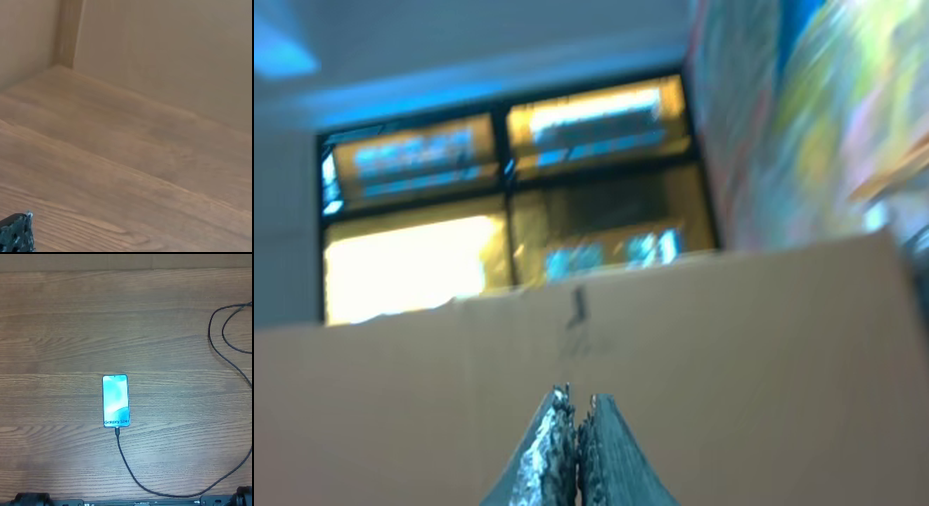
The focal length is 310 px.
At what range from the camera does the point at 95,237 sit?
51.3 cm

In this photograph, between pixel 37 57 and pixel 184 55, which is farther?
pixel 37 57

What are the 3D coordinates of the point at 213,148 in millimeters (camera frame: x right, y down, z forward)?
(237, 62, 806)

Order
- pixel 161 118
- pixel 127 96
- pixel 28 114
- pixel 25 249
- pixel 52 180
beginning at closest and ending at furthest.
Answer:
pixel 25 249
pixel 52 180
pixel 28 114
pixel 161 118
pixel 127 96

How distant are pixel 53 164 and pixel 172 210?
25.2 cm

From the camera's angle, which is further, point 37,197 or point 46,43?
point 46,43

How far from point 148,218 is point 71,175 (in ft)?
0.567

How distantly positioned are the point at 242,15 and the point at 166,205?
1.829 feet

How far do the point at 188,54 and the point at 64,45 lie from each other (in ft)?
1.330

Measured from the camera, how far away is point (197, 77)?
0.918m

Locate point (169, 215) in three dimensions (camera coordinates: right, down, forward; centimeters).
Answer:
(8.3, 16.9, 57.6)

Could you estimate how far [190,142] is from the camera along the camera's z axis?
813 millimetres

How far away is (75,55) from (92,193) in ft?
1.888

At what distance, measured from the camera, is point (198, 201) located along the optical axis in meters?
0.621

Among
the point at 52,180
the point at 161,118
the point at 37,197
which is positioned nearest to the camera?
the point at 37,197

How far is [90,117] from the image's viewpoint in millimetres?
821

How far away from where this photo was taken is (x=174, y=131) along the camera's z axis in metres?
0.842

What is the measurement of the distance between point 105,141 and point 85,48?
399 millimetres

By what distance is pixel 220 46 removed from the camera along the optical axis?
85.6cm

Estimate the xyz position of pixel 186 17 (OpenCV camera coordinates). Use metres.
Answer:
(0.173, -0.311, 0.859)

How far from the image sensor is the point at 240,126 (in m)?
0.935

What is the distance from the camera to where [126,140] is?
763mm
